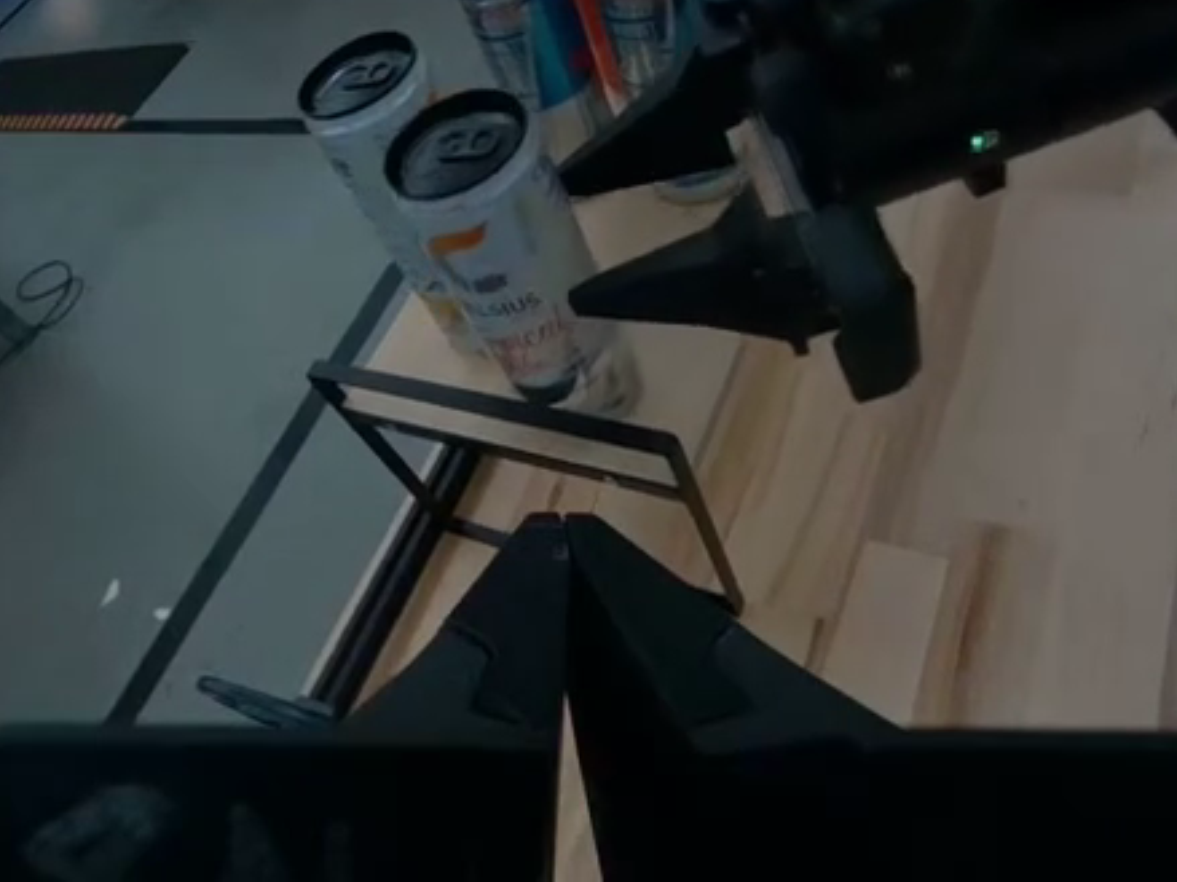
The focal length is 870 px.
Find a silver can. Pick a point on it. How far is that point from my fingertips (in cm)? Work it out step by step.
Where the fingertips would meet: at (569, 559), depth ≈ 11.0 cm
Silver can: at (473, 175), depth ≈ 30.1 cm
Ahead = object depth - fingertip depth = 30.1 - 11.0 = 19.1 cm
Right of the fingertips ≈ -1.5 cm
Down from the fingertips ≈ -9.9 cm
Straight-line distance = √(ahead² + right² + down²) = √(19.1² + (-1.5)² + (-9.9)²) = 21.6 cm
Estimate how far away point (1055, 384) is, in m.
0.481
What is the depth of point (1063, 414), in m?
0.469
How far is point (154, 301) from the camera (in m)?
2.411
